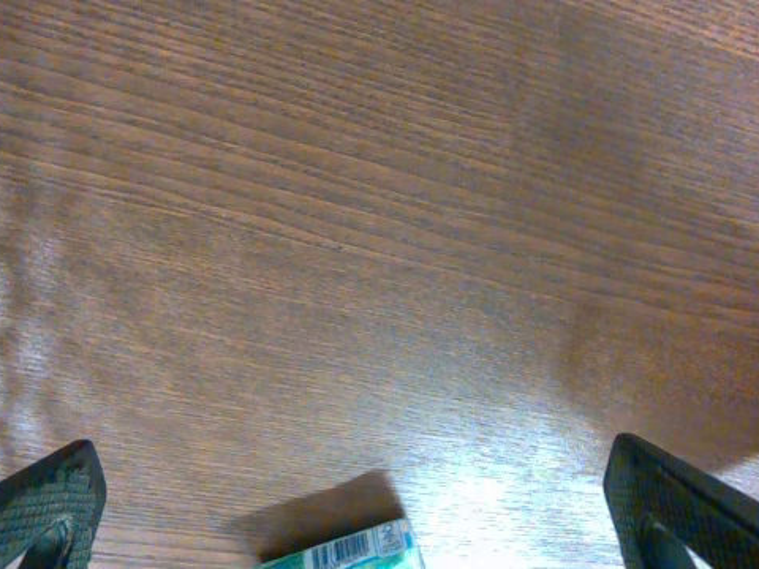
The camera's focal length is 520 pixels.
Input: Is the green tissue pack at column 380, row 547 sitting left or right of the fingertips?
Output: Right.
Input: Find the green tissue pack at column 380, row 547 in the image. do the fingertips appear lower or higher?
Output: Higher.
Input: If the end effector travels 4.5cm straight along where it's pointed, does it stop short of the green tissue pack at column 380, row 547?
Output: Yes.
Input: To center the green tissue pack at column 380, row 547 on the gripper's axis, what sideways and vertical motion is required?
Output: 1.0cm right and 12.5cm down.
